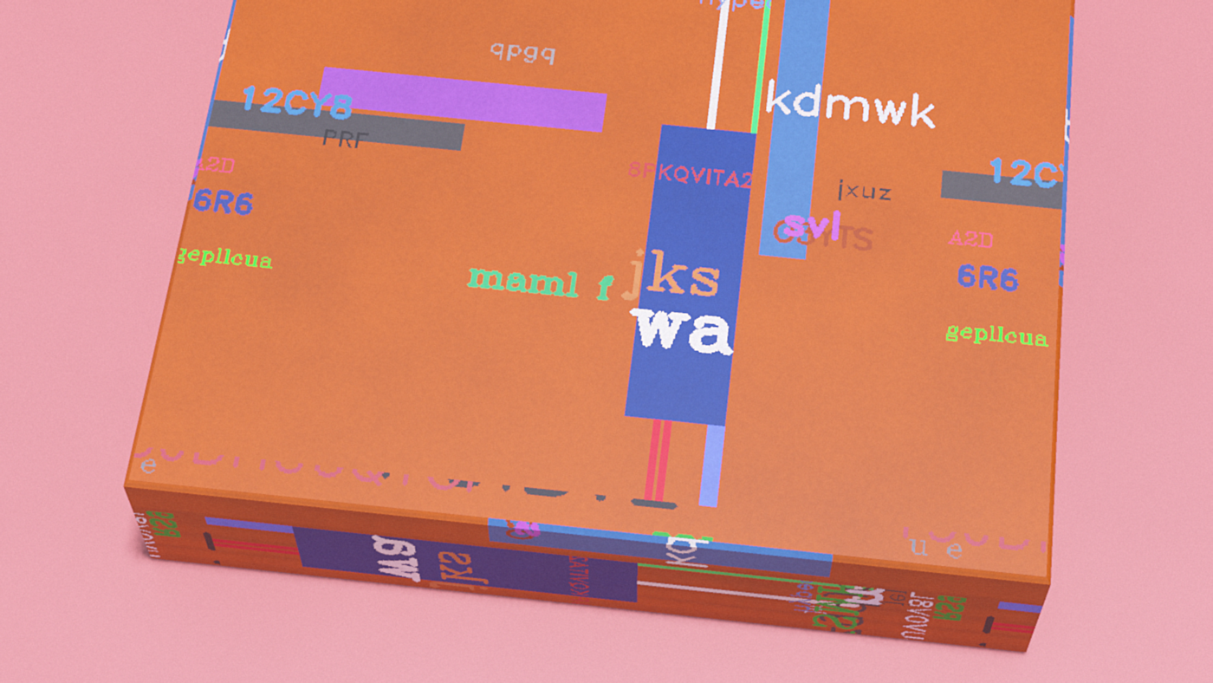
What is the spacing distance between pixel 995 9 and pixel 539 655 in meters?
0.127

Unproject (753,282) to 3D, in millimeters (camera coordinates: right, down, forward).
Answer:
(22, -9, 402)

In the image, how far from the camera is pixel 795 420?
0.391m

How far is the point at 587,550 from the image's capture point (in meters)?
0.388

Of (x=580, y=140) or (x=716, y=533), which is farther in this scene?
(x=580, y=140)

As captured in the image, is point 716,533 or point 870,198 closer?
point 716,533

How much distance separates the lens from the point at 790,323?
1.307 ft

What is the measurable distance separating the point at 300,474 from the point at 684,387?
0.058m

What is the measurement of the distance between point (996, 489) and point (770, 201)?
5.8 centimetres

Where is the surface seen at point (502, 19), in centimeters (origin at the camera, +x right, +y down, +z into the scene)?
(-1.7, -5.2, 42.5)

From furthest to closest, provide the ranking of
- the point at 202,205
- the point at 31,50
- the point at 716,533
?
the point at 31,50
the point at 202,205
the point at 716,533

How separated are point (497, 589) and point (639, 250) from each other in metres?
0.056

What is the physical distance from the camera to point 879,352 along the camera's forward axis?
39.6 cm

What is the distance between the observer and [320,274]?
403 mm

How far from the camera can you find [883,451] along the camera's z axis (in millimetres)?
388

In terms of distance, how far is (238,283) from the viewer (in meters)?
0.402

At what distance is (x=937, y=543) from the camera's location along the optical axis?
15.01 inches

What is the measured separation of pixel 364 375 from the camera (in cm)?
39.5

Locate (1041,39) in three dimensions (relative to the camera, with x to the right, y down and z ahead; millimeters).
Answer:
(69, -48, 423)

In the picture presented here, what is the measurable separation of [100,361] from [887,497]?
131 mm

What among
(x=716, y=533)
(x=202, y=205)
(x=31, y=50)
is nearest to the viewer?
(x=716, y=533)
